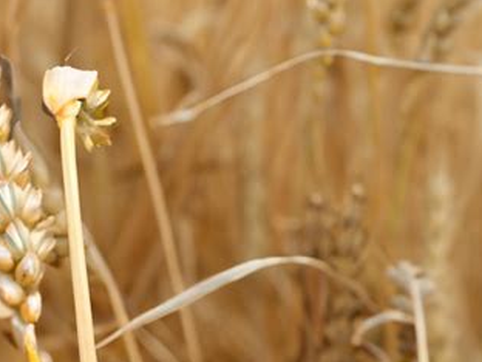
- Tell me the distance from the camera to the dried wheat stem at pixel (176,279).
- Approximately 522 millimeters
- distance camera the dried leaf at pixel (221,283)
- Approximately 408 millimeters
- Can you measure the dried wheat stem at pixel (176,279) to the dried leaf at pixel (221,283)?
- Approximately 115 millimeters
